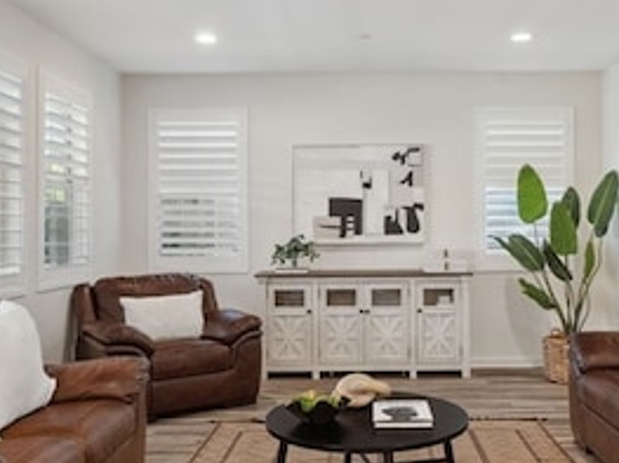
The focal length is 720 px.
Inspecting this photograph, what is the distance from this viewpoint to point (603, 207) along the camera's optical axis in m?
5.66

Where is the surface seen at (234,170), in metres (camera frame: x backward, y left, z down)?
(-6.43, 0.65, -0.54)

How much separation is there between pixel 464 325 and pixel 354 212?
138 centimetres

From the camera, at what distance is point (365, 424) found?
3.13 meters

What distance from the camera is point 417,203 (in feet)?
20.7

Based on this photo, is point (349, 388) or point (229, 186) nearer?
point (349, 388)

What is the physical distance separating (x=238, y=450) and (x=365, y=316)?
2020 mm

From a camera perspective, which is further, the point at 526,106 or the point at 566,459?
the point at 526,106

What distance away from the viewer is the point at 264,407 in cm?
515

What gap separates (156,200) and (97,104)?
998 mm

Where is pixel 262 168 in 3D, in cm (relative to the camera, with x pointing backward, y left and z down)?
(-643, 40, -56)

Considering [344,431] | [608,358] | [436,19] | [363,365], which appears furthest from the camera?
[363,365]

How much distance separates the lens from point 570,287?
5.89m

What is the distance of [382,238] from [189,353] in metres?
2.15

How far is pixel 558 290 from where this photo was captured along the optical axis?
6.16 m

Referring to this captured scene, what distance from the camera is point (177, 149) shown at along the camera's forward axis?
6.48 m

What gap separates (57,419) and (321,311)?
10.00 ft

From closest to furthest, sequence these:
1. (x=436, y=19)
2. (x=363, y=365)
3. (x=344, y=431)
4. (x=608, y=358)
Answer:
(x=344, y=431), (x=608, y=358), (x=436, y=19), (x=363, y=365)

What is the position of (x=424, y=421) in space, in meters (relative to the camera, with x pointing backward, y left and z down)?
(-3.06, -0.50, 0.82)

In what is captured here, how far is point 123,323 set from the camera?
526cm

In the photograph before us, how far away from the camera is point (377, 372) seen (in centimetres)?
597

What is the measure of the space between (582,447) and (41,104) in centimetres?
402
